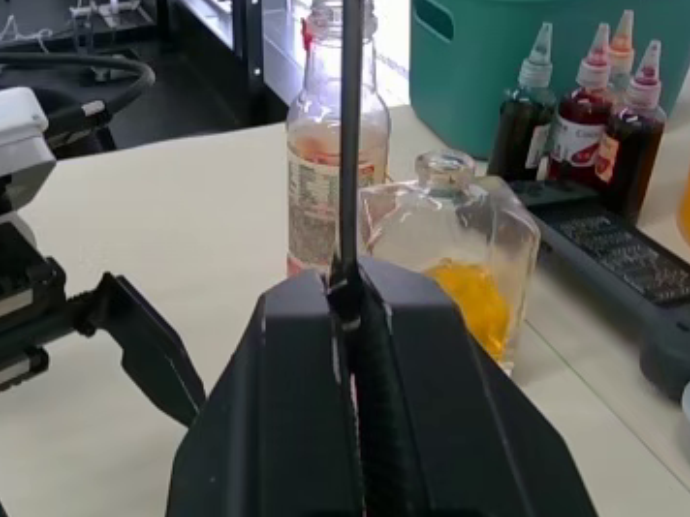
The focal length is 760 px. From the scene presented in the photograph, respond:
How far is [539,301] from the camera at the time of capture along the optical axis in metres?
0.525

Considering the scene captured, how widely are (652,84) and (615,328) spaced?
175 millimetres

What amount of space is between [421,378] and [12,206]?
0.720 ft

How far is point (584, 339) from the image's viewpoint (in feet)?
1.631

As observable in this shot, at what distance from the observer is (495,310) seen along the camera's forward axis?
41.3cm

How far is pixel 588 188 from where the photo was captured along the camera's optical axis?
0.583m

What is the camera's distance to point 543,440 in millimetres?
69

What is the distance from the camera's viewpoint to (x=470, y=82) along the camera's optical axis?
2.103 feet

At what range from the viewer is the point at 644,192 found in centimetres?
58.8

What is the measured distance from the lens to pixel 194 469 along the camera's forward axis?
0.215 ft

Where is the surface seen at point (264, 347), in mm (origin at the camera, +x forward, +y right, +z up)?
(72, -8, -8)

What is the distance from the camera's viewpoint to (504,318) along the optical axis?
419mm

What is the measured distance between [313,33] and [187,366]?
0.751ft

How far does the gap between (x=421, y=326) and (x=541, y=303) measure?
0.464 metres

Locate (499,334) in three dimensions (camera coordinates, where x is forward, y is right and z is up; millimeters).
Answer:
(426, 83, -41)

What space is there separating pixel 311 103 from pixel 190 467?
392 millimetres

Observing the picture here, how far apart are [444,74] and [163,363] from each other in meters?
0.465

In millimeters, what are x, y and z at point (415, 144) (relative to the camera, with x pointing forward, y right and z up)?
(711, 64, 106)
